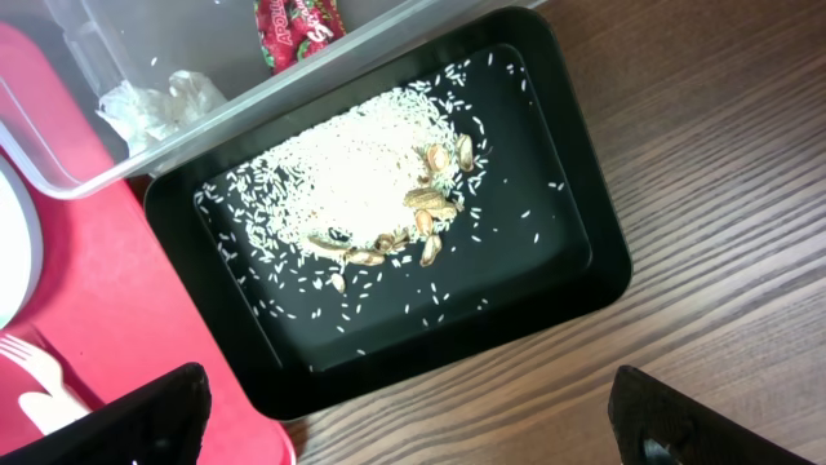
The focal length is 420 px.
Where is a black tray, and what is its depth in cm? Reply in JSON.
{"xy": [546, 282], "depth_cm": 29.7}
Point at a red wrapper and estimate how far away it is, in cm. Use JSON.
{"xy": [300, 23], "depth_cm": 26.0}
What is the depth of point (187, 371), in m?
0.087
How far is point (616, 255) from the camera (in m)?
0.264
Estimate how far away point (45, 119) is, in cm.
21.5
